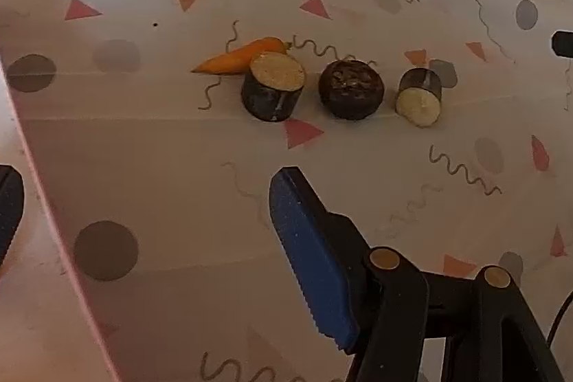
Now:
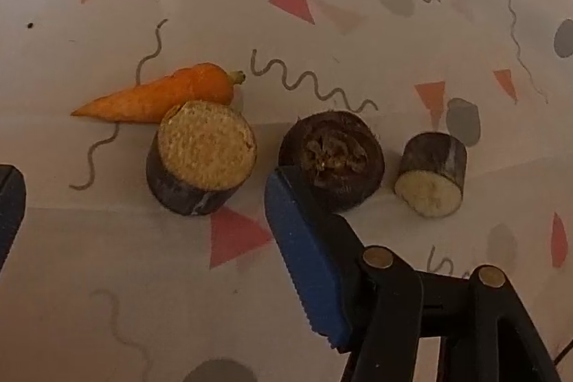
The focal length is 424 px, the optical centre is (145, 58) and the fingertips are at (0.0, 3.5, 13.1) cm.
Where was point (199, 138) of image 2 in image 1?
[273, 68]
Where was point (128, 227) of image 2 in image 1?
[236, 128]
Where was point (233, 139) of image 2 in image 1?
[292, 68]
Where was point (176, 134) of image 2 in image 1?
[260, 66]
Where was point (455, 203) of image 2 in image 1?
[438, 110]
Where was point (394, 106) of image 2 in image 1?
[390, 64]
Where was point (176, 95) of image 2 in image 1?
[254, 53]
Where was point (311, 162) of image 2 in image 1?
[337, 83]
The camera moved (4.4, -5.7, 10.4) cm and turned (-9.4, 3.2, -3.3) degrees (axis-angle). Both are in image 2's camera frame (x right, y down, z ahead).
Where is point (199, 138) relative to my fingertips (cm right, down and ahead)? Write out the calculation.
In image 1: (273, 68)
Lens distortion: small
Without the rotation = (273, 68) rotated by (9.4, -3.2, 3.3) degrees = (250, 5)
Shift in y = 5 - 138 = -133 px
Pixels from centre = 5 - 58 = -53 px
Depth = (focal length · move down - pixels from centre · move ahead) / shift = (424 · (-5.7) - (-53) · 10.4) / (-133) = (-2416.8 - (-551.2)) / (-133) = -1865.6 / (-133) = 14.0 cm
Right of the camera = (x - centre x) · depth / focal length = (199 - 145) · 14.0 / 424 = 1.8 cm
Down from the camera = (y - centre y) · depth / focal length = (138 - 58) · 14.0 / 424 = 2.6 cm
Offset = (right, down, depth) - fingertips = (1.8, 2.6, 14.0) - (0.0, 3.5, 13.1) = (1.8, -0.9, 0.9) cm
Would the fingertips close on that exact spot? maybe
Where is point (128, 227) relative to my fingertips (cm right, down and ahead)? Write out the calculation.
In image 1: (236, 128)
Lens distortion: small
Without the rotation = (236, 128) rotated by (9.4, -3.2, 3.3) degrees = (208, 62)
Shift in y = 62 - 227 = -165 px
Pixels from centre = 62 - 58 = 4 px
Depth = (focal length · move down - pixels from centre · move ahead) / shift = (424 · (-5.7) - 4 · 10.4) / (-165) = (-2416.8 - 41.6) / (-165) = -2458.4 / (-165) = 14.9 cm
Right of the camera ≈ -0.6 cm
Down from the camera ≈ 6.3 cm
Offset = (right, down, depth) - fingertips = (-0.6, 6.3, 14.9) - (0.0, 3.5, 13.1) = (-0.6, 2.8, 1.8) cm
Would the fingertips close on that exact spot? no
